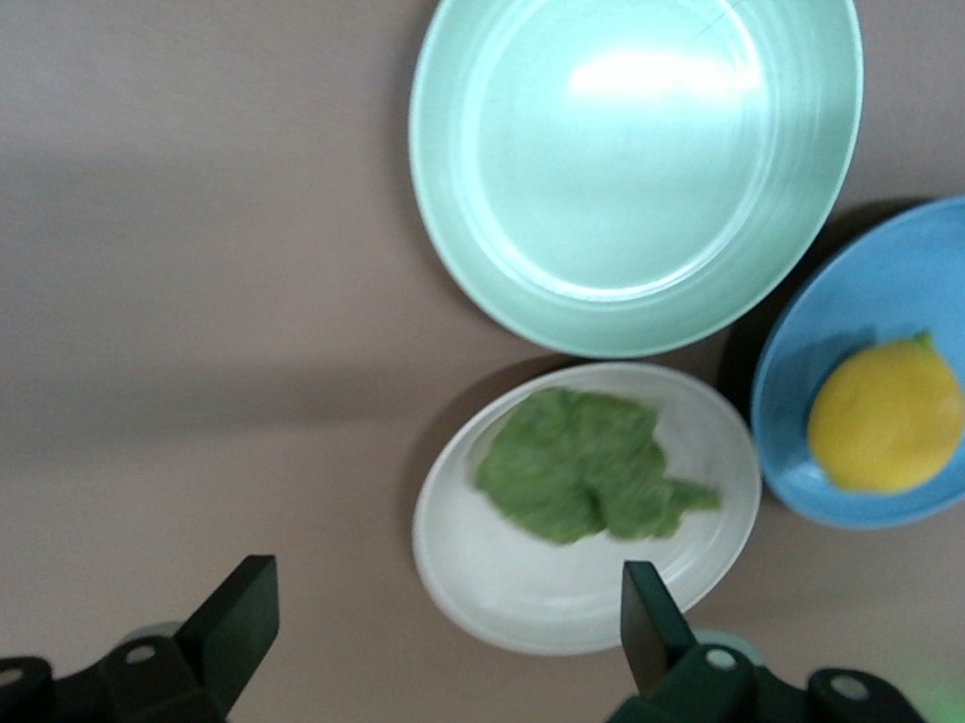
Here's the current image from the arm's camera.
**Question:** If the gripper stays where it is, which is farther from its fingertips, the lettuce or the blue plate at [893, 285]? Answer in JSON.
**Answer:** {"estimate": "blue plate"}

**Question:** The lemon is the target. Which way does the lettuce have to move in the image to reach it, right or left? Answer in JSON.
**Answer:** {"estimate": "right"}

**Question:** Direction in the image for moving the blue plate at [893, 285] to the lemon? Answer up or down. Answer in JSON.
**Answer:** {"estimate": "down"}

